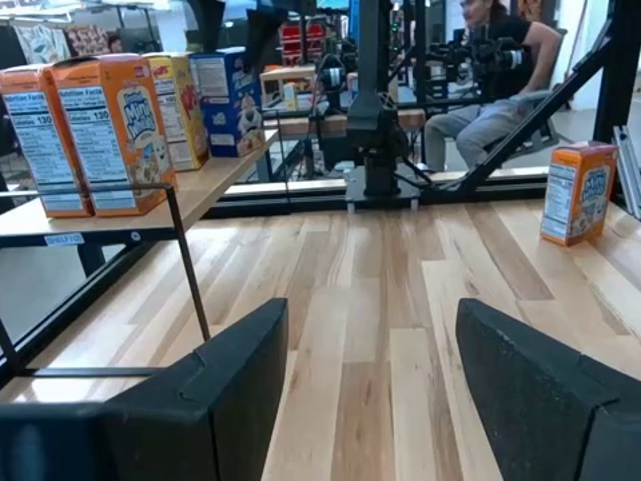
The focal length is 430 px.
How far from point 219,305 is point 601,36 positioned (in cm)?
65.5

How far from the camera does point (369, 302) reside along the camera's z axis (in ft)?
1.57

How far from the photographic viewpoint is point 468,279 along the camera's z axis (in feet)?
1.65

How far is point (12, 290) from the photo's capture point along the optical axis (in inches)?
99.73

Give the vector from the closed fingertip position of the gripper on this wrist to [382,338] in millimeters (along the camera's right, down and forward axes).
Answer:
(46, 76, 311)

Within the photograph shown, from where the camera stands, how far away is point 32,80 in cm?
33.3

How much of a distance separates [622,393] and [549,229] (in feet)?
1.86

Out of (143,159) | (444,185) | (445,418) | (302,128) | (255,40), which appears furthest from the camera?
(302,128)

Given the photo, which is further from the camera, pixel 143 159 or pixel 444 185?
pixel 444 185

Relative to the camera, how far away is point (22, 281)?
2.64m

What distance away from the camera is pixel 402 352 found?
1.304 feet

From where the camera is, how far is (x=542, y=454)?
0.07 metres

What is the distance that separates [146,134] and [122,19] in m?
5.03

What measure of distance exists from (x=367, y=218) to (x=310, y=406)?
0.41 m

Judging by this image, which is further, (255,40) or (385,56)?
(385,56)

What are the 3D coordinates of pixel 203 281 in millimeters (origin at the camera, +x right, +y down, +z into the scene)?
(-152, 53, 572)

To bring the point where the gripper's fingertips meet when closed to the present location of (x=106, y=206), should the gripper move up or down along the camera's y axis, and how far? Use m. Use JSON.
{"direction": "up", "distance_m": 0.048}

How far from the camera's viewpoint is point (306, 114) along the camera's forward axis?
189.8 cm

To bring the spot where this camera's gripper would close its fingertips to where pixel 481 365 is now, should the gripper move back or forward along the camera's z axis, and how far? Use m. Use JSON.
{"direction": "back", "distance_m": 0.019}

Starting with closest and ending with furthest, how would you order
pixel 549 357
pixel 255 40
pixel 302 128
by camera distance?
pixel 549 357
pixel 255 40
pixel 302 128

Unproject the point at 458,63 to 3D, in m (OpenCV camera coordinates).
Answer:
(0.775, -0.990, 2.386)

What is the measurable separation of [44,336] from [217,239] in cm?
28.1

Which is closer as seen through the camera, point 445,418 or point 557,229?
point 445,418

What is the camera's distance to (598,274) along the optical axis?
478 millimetres

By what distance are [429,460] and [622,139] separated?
1.987ft

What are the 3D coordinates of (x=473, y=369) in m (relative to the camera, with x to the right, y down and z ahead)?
(0.034, 0.028, 0.093)

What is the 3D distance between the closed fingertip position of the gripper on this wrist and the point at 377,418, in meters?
0.25
